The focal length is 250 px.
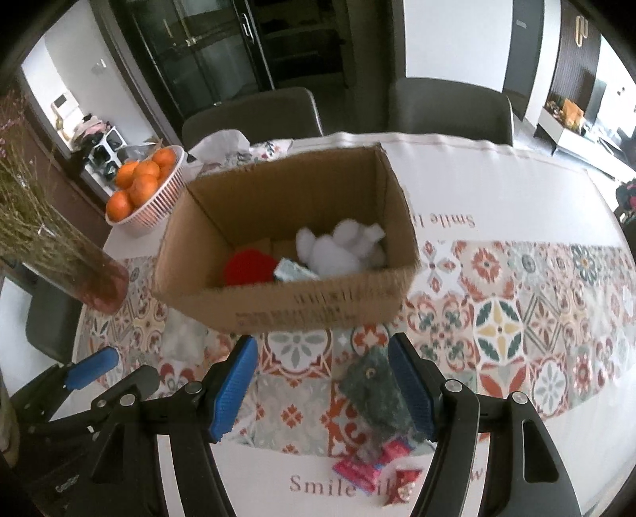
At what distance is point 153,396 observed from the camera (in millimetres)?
286

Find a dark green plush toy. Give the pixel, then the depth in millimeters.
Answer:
(378, 394), 229 millimeters

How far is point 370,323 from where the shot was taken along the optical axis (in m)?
0.284

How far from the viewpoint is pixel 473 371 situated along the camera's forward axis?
9.62 inches

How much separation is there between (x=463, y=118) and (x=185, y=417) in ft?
2.295

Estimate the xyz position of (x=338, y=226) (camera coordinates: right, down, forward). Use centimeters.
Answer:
(1.9, -5.4, 27.7)

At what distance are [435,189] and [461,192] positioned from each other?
0.050 m

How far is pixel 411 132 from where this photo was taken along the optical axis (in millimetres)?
482

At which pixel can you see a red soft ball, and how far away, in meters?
(249, 267), 0.275 meters

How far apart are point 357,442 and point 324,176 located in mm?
305

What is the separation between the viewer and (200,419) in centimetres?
5.9

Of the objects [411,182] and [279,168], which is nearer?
[279,168]

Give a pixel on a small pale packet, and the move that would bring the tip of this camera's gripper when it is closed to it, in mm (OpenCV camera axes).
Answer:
(294, 273), offset (-28, -37, 115)

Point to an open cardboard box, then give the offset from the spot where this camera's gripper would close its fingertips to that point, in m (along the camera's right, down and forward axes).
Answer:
[318,306], offset (-0.004, -0.008, 0.080)

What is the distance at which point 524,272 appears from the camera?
0.284 metres

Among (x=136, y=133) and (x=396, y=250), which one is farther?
(x=136, y=133)

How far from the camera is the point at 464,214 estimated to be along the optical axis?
1.137ft

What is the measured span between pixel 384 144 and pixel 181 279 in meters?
0.450

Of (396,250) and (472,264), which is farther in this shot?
(472,264)

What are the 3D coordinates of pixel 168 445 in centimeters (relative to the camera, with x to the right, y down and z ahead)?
(-23.1, 26.0, 24.7)

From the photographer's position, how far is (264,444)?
0.800 ft

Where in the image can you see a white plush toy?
[342,249]
